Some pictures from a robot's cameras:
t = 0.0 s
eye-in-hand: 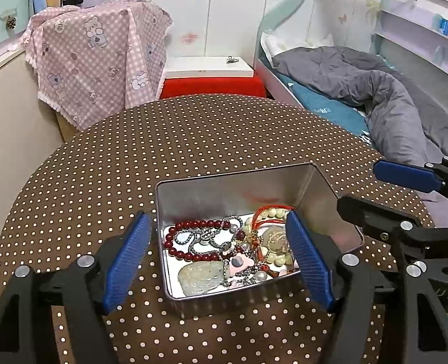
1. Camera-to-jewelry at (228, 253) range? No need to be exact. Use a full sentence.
Along the camera's viewing axis, the jewelry at (228, 253) is 0.21 m out.
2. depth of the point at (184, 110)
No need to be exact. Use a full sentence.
The camera is separated from the point at (184, 110) by 0.37 m.
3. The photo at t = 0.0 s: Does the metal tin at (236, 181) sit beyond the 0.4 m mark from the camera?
No
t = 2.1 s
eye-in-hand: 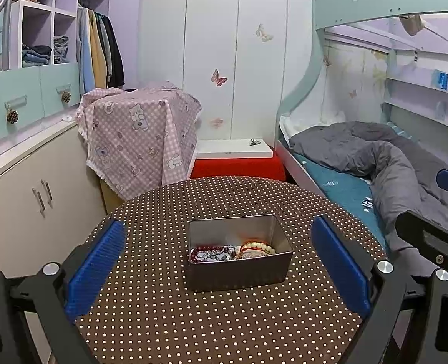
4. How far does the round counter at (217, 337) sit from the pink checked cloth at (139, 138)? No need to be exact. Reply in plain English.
Straight-line distance, the pink checked cloth at (139, 138) to the round counter at (217, 337): 1.01 m.
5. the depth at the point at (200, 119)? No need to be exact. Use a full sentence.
From the look of it, the point at (200, 119) is 1.79 m from the camera.
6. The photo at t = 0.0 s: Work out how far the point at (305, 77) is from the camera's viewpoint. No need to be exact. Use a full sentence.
The z-distance from the camera to the point at (305, 77) is 1.16 m.
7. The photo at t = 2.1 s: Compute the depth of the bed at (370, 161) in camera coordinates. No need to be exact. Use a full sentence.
The bed at (370, 161) has a depth from the camera of 1.14 m.
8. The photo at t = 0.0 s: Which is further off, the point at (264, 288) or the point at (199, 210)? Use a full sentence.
Ranking the point at (264, 288) and the point at (199, 210) by depth, the farther comes out as the point at (199, 210).
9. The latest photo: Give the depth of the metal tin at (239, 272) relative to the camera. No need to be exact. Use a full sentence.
Relative to the camera, the metal tin at (239, 272) sits at a depth of 0.30 m.
